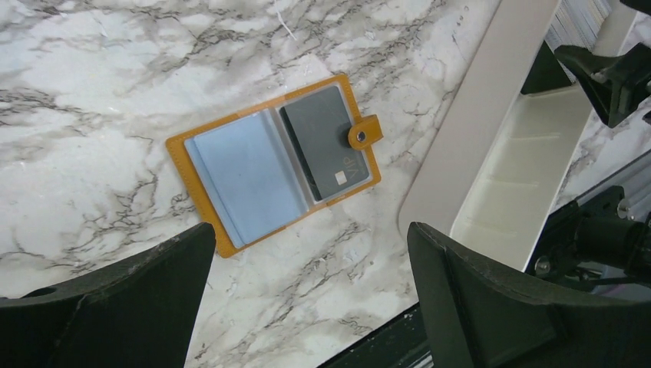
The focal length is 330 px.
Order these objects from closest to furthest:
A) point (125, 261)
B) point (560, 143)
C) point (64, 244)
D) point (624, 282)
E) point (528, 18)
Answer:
1. point (125, 261)
2. point (64, 244)
3. point (528, 18)
4. point (560, 143)
5. point (624, 282)

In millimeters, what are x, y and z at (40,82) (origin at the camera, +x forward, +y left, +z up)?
(214, 188, 69)

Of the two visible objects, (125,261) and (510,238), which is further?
(510,238)

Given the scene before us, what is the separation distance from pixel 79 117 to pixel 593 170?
588 mm

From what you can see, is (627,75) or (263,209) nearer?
(627,75)

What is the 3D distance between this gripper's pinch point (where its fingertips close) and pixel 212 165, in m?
0.14

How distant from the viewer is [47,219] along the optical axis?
0.22 metres

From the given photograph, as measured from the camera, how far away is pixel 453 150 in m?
0.30

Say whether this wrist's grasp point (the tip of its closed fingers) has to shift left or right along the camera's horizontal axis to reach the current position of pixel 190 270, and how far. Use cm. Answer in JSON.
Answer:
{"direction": "left", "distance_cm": 4.3}

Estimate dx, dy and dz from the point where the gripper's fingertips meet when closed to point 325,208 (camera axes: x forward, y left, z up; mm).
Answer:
(156, -5, -1)

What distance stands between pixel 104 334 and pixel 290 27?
26.0cm

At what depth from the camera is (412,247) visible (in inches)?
5.68

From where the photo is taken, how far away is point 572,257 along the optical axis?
0.44 meters

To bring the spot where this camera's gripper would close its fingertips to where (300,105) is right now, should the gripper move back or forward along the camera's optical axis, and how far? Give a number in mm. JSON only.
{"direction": "forward", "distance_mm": 125}

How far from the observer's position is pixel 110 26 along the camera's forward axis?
0.23m

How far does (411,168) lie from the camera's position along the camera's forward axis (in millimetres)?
337

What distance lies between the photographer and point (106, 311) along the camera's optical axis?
74 mm

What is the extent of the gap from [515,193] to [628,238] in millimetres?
178

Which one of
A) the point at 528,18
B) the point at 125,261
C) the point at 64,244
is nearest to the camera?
the point at 125,261

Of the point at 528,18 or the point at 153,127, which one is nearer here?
the point at 153,127

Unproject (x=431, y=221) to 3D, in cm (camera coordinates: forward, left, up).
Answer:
(28.4, -8.7, -2.9)

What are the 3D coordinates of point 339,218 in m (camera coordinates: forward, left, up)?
(0.312, -0.010, -0.029)

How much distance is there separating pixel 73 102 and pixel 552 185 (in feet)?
1.30

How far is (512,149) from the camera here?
36.4 cm

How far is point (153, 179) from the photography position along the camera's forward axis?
247mm

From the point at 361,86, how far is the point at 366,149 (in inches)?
2.32
